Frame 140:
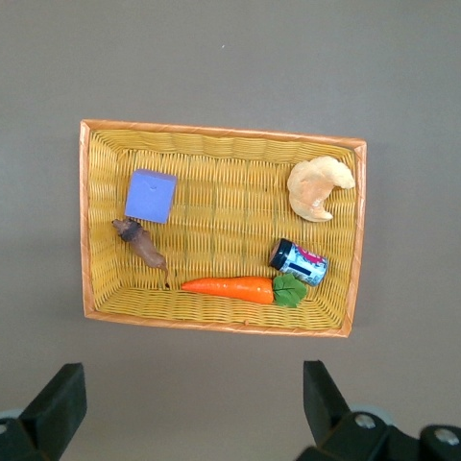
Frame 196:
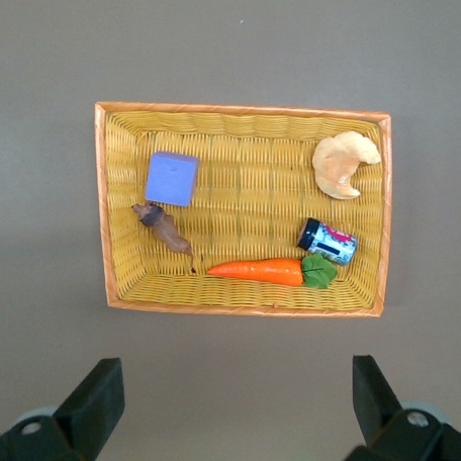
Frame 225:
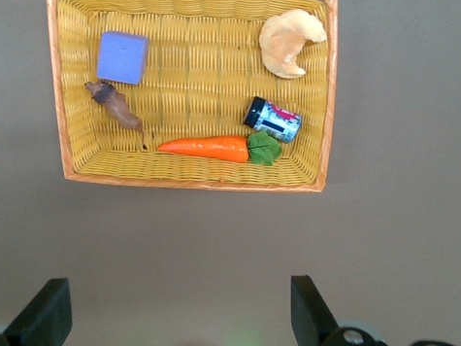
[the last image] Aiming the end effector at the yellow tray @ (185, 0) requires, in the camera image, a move up.
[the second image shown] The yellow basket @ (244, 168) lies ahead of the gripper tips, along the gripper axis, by forty-three centimetres.
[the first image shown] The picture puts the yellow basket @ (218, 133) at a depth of fifty centimetres.
